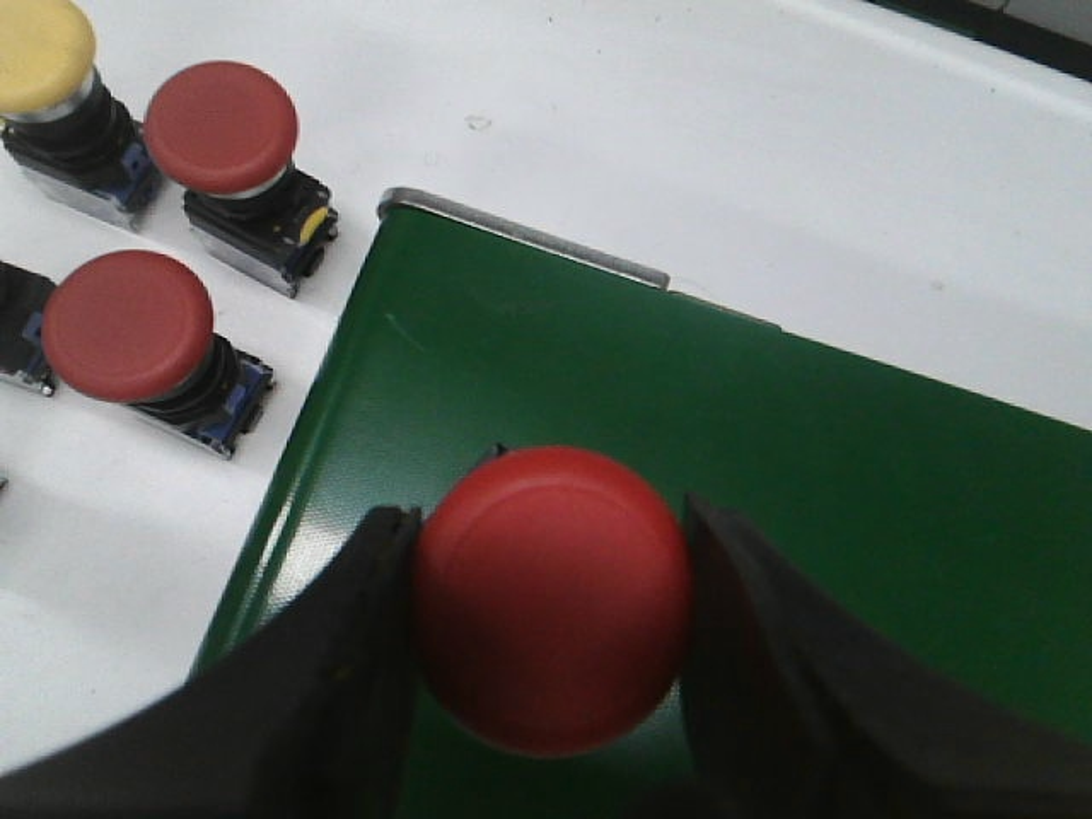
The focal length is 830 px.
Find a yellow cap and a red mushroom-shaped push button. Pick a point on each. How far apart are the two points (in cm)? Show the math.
Yellow cap: at (50, 58), depth ≈ 21.8 cm
Red mushroom-shaped push button: at (555, 598), depth ≈ 11.0 cm
Gap in the image plane ≈ 17.0 cm
Depth gap = 21.8 - 11.0 = 10.8 cm
Total distance = √(gap in the image plane² + depth gap²) = √(17.0² + 10.8²) = 20.1 cm
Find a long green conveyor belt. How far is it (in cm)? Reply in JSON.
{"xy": [819, 480], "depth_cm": 21.4}
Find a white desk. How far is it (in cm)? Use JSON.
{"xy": [717, 154], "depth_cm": 32.2}
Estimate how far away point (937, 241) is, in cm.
32.1
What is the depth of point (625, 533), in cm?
11.2
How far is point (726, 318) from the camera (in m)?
0.22
